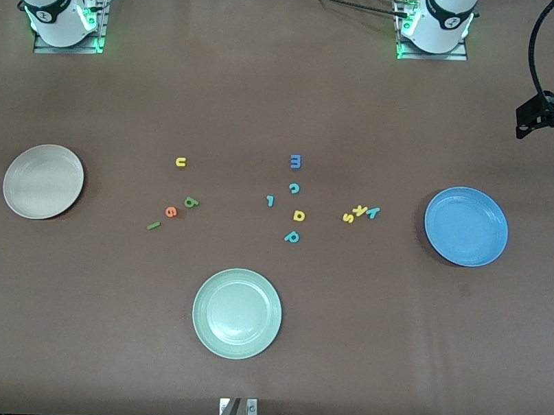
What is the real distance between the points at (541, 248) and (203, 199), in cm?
83.0
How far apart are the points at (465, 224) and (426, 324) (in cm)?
26.8
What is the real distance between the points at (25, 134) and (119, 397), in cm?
70.7
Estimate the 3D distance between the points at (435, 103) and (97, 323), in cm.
102.5
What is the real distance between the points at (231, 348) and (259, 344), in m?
0.064
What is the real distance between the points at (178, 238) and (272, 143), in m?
0.347
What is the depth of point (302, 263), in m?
1.068
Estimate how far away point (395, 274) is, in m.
1.061
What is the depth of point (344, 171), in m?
1.145
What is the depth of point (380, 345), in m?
1.009
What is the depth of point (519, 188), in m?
1.128
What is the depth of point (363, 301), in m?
1.039
